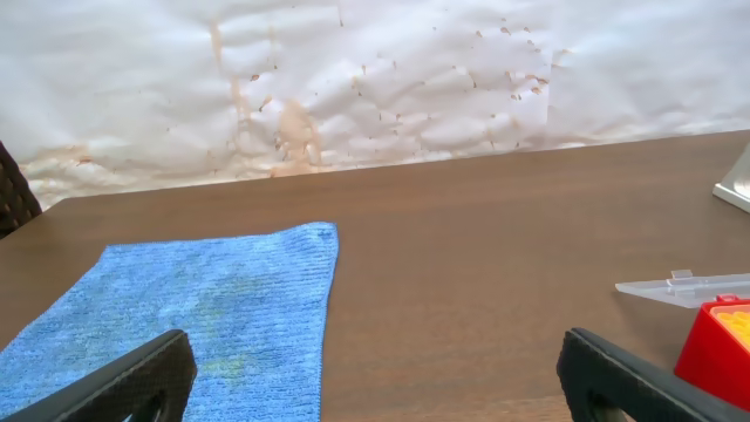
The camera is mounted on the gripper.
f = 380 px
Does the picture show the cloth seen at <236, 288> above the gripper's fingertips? Yes.
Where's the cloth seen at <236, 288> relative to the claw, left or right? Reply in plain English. Left, as far as I can tell.
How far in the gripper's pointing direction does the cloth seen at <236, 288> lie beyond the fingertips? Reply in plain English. About 0.226 metres, forward only.
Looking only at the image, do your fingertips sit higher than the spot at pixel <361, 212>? No.
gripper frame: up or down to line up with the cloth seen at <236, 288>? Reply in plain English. Go down.
